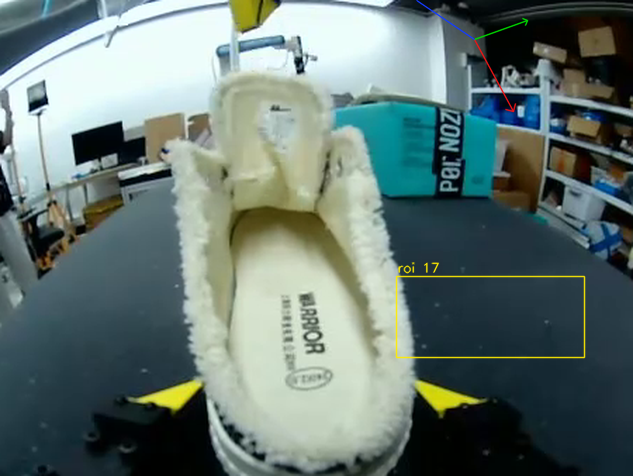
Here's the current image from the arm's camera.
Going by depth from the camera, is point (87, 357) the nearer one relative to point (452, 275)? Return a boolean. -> true
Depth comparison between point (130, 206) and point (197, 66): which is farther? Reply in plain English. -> Of the two, point (130, 206) and point (197, 66), the farther is point (197, 66).
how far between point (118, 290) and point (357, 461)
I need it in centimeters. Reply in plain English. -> distance from point (118, 290) to point (357, 461) is roughly 22.8 cm
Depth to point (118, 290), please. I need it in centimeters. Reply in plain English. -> The range from the camera to point (118, 290) is 20.2 cm.
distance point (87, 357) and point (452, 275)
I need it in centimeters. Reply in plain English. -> Point (452, 275) lies at a distance from point (87, 357) of about 26.6 cm.
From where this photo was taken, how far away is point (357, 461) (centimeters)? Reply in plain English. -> The distance from the camera to point (357, 461) comes out to 5.8 cm.
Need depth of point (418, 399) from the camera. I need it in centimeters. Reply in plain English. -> Point (418, 399) has a depth from the camera of 8.4 cm.
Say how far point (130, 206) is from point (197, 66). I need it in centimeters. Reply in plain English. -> Point (130, 206) and point (197, 66) sit about 307.5 cm from each other.
